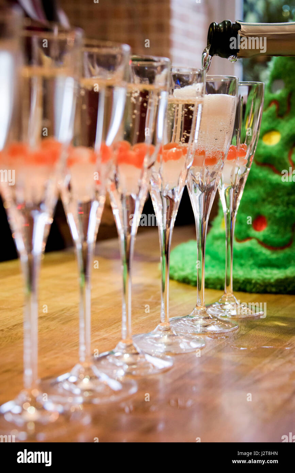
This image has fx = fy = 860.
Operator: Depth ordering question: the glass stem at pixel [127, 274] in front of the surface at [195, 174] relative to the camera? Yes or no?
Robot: Yes.
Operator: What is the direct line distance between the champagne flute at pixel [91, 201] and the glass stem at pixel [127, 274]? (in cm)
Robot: 7.8 centimetres.
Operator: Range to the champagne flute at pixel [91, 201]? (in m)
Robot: 0.569 metres.
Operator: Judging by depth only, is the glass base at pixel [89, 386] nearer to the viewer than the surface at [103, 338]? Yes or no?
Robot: Yes.
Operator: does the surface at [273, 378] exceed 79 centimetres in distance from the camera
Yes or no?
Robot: No.
